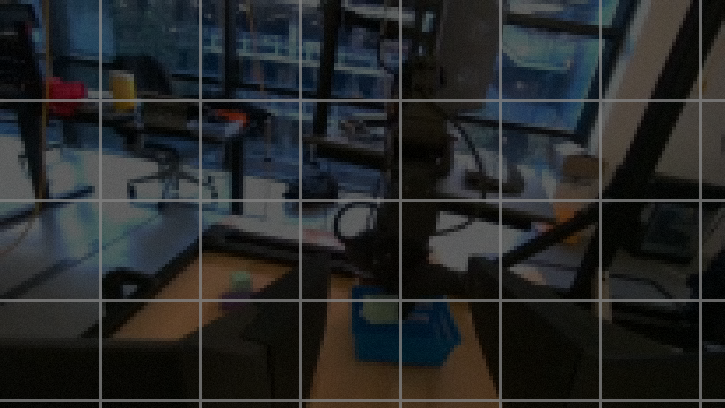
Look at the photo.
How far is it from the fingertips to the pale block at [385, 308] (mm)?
423 mm
